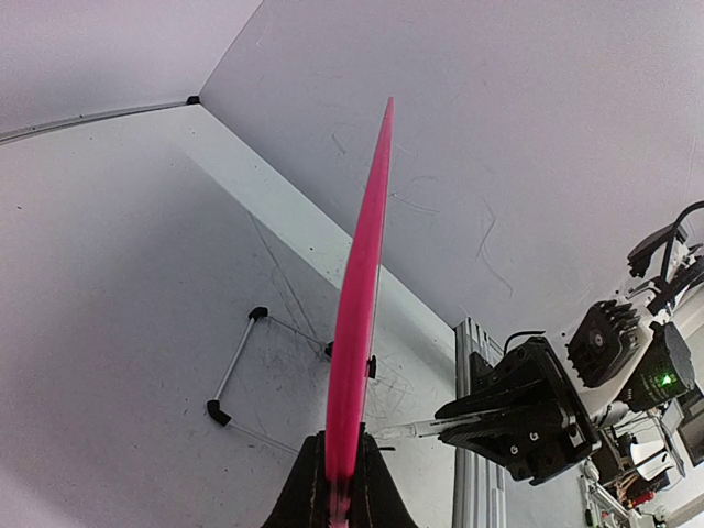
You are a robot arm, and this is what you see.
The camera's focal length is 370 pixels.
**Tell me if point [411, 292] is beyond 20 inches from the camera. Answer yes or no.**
Yes.

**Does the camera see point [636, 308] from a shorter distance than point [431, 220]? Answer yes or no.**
Yes.

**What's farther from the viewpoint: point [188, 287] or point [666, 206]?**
point [666, 206]

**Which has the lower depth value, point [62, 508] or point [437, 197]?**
point [62, 508]

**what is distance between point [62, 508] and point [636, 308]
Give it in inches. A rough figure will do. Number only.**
15

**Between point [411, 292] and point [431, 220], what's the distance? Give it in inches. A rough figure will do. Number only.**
6

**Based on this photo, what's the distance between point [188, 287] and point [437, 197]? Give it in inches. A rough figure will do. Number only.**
19

